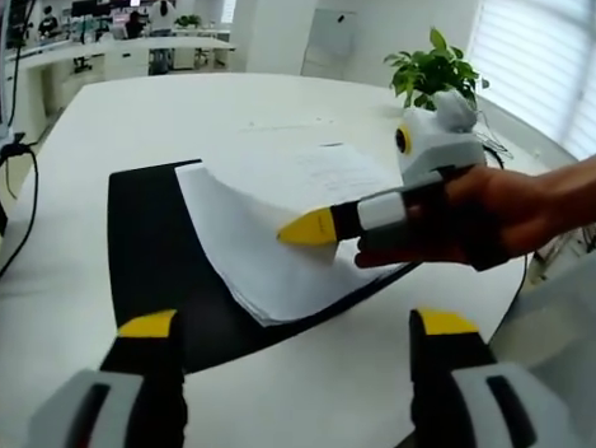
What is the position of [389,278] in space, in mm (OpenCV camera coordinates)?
(110, 67, 307)

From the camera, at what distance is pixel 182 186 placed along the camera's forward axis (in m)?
0.358

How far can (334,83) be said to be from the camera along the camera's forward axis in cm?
120.1

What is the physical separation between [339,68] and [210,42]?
1746 millimetres

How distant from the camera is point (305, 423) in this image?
0.172 m

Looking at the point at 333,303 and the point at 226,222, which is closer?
the point at 333,303

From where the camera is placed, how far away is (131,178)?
347mm

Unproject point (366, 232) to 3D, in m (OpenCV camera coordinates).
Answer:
(0.050, 0.007, 0.192)

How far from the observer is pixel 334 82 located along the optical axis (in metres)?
1.223

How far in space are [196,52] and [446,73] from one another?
15.975 ft

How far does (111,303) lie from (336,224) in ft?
0.731

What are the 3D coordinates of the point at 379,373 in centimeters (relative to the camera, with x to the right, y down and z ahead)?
(7.4, 14.1, 21.4)

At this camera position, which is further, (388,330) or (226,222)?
(226,222)

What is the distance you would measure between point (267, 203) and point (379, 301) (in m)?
0.193

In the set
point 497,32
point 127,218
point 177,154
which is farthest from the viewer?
point 497,32

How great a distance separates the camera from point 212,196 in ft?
1.156

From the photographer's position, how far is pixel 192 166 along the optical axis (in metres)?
0.398

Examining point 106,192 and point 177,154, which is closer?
point 106,192

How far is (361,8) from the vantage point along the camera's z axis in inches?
95.88

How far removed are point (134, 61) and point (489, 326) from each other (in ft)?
8.198

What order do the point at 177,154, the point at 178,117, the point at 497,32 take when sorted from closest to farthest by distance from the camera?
the point at 177,154 → the point at 178,117 → the point at 497,32

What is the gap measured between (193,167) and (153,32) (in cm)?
442.7

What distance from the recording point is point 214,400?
0.172 meters
